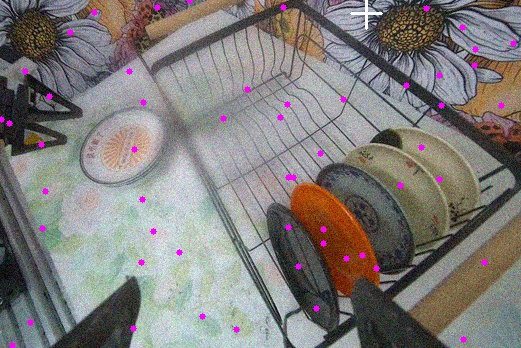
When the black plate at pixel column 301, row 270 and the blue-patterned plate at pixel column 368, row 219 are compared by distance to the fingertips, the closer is the black plate.
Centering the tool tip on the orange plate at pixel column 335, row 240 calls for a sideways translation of 12.2 centimetres to the right.
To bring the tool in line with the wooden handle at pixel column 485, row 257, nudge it right.
